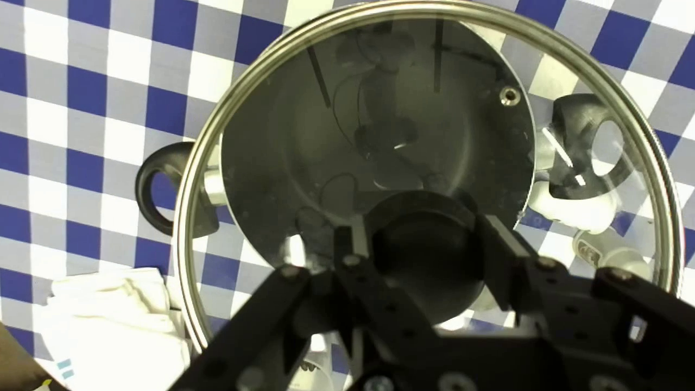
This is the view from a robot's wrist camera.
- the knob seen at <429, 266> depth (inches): 6
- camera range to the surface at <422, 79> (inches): 8
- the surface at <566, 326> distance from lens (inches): 4
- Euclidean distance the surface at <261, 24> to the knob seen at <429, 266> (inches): 12
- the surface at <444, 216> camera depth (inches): 6
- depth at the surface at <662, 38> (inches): 14
